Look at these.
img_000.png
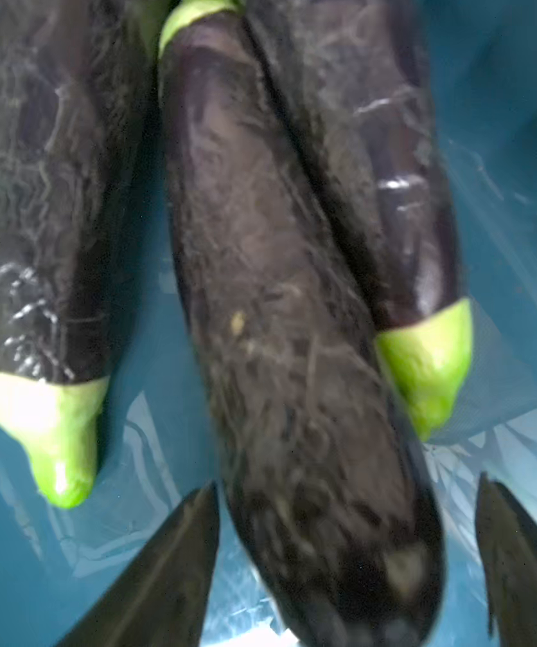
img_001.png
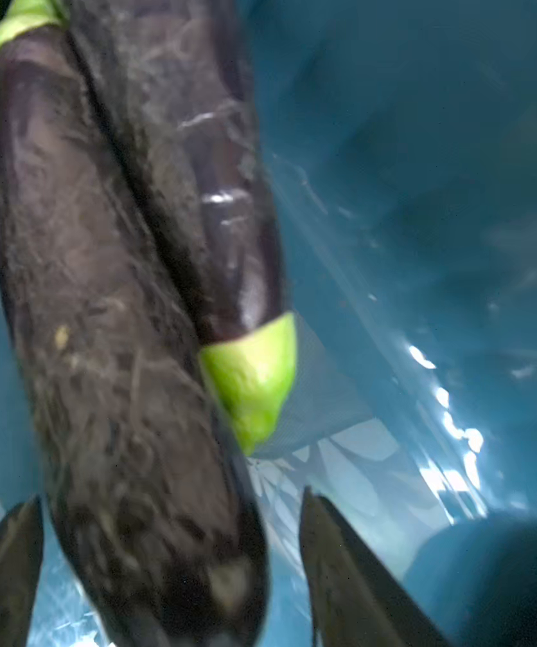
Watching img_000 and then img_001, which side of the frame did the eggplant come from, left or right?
right
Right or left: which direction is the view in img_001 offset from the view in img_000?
right
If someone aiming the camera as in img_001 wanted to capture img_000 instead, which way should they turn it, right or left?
left
